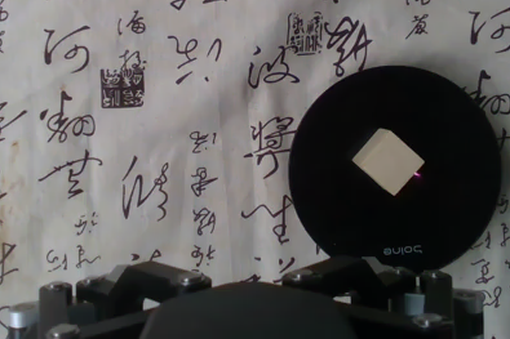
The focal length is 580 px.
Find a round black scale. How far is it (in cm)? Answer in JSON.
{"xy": [415, 228], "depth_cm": 41.1}
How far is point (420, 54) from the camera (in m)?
0.42
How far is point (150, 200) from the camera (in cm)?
42.1
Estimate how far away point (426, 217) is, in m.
0.41
